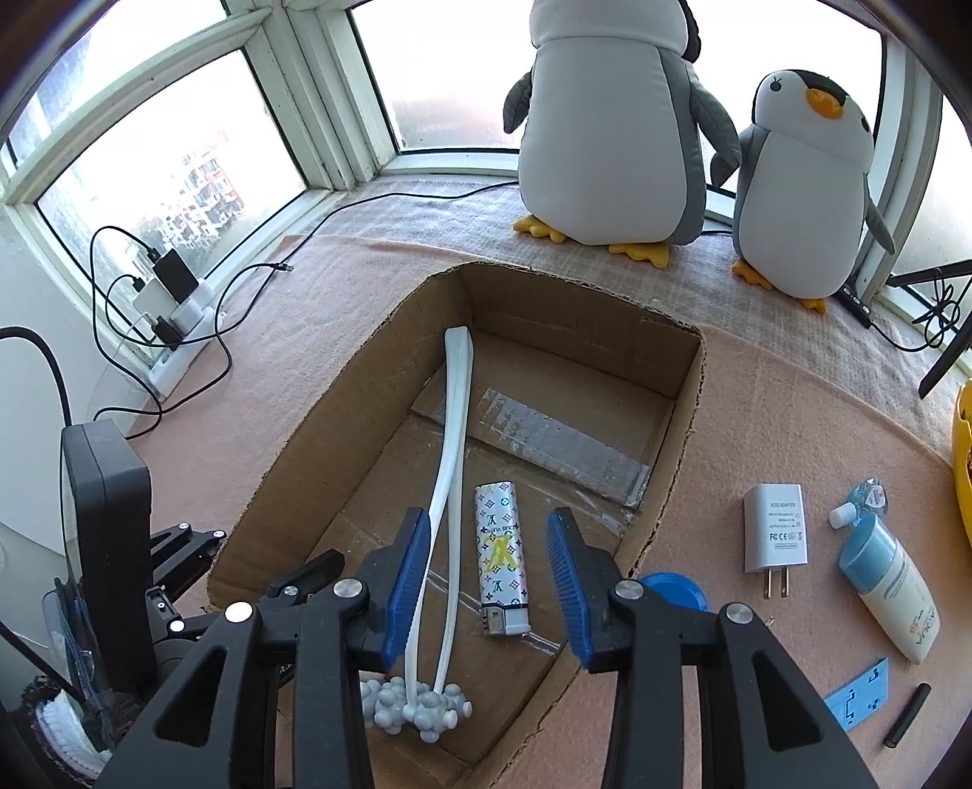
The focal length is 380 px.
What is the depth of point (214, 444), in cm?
27.6
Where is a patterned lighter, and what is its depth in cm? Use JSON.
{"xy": [504, 598], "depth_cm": 16.5}
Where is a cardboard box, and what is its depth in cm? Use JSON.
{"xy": [585, 382], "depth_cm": 23.1}
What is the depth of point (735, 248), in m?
0.26
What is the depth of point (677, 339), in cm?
17.3
